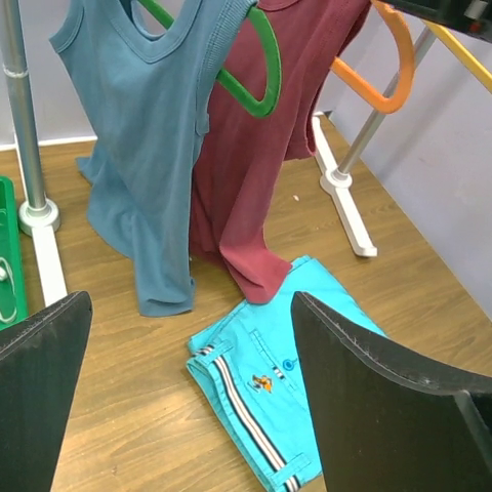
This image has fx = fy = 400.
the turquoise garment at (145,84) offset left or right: left: 59 millimetres
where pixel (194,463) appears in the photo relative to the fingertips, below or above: below
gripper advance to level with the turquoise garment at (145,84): 319 millimetres
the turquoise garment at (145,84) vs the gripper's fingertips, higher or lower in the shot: higher
